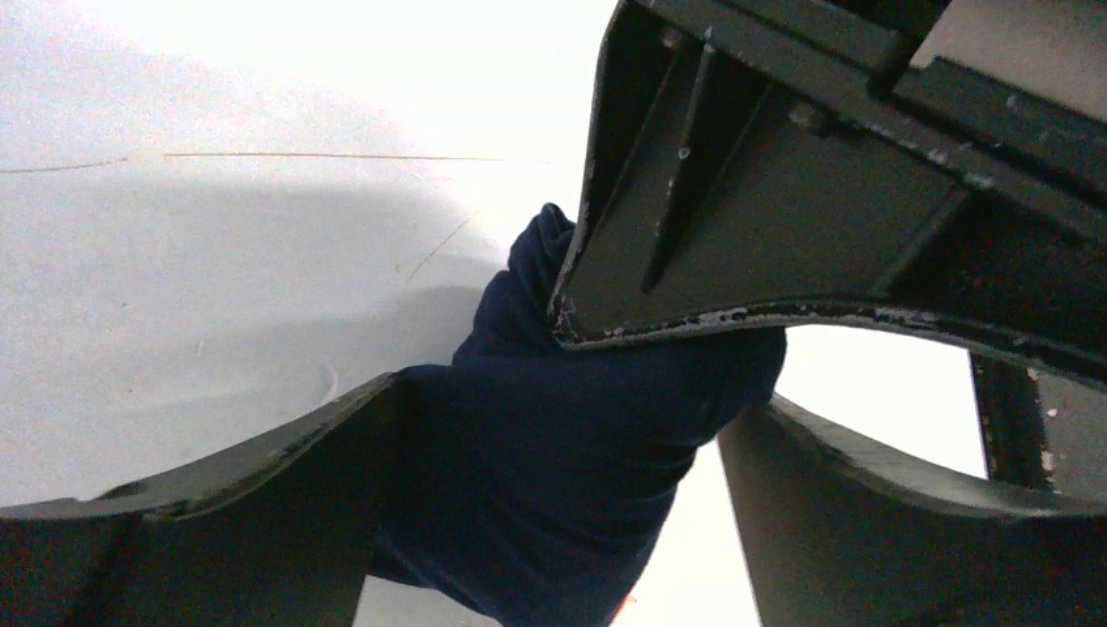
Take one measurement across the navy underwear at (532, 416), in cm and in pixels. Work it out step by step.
Physical size ≈ 6.1 cm
Opposite edges: (453, 361), (668, 512)
Apparent size = √((668 - 453)² + (512 - 361)²) = 263 px
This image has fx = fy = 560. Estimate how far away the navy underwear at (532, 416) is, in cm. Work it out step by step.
Depth = focal length × physical size / apparent size = 560 × 6.1 / 263 = 13.0 cm
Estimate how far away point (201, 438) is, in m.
0.136
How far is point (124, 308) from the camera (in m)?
0.135
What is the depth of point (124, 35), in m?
0.144
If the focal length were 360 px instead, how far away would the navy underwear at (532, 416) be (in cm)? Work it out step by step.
Depth = focal length × physical size / apparent size = 360 × 6.1 / 263 = 8.3 cm
